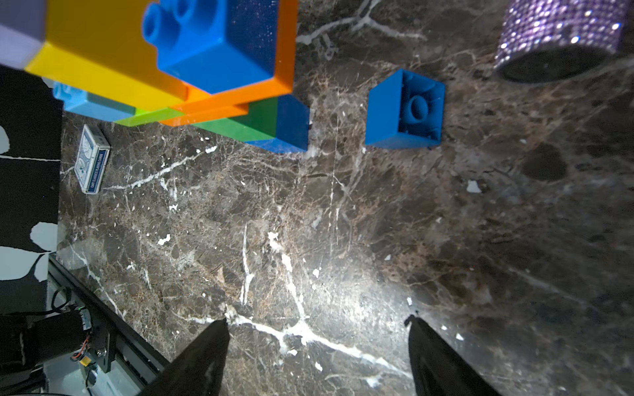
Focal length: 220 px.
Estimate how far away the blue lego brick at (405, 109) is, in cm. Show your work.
Real size ≈ 4.2 cm
Endpoints: (368, 106), (442, 113)
Size in the image = sqrt((442 - 368)^2 + (113 - 106)^2) = 74 px
Depth = focal length * real size / size in the image = 220 * 4.2 / 74 = 12.5 cm
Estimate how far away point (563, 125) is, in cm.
10.6
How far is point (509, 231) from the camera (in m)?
0.12
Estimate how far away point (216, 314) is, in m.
0.23
